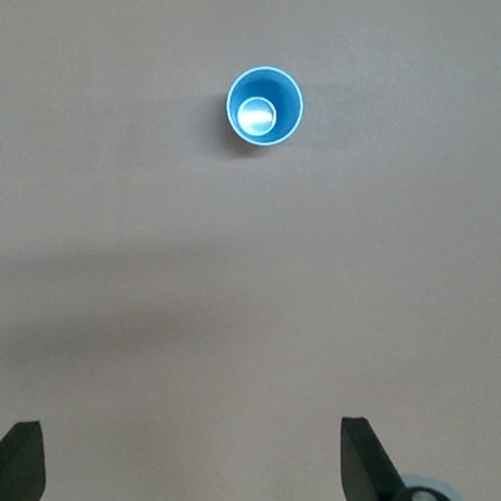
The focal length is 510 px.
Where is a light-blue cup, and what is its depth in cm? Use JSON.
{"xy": [264, 104], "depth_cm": 61.8}
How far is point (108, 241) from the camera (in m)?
0.65
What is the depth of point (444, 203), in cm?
64.1
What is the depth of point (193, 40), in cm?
61.1
